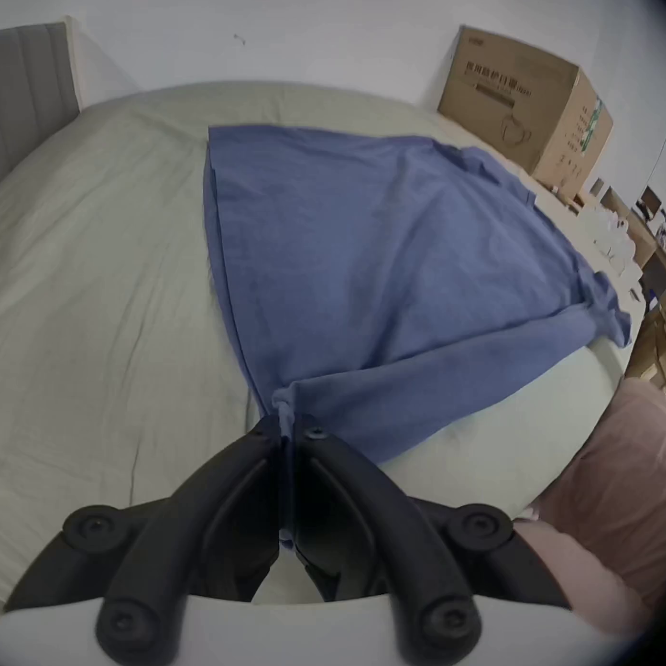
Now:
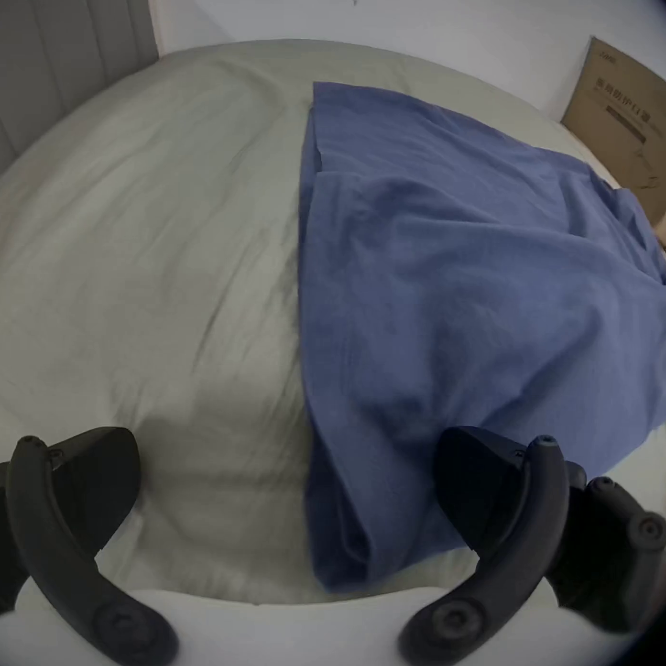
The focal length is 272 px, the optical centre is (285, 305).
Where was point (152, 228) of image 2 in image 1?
[128, 220]
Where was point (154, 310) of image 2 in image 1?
[140, 250]
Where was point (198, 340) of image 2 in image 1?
[164, 255]
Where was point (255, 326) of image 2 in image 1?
[190, 246]
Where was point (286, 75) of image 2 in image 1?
[189, 121]
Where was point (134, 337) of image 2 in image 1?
[131, 262]
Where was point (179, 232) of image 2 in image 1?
[144, 219]
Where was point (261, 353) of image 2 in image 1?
[194, 254]
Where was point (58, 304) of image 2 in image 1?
[76, 264]
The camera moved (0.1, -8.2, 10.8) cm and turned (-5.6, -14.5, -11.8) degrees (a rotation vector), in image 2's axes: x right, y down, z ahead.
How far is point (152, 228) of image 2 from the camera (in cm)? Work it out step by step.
In image 1: (128, 220)
Lens distortion: too large to triangulate
Depth ≈ 12.4 cm
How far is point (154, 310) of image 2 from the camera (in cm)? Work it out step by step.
In image 1: (140, 250)
Lens distortion: too large to triangulate
Depth ≈ 10.1 cm
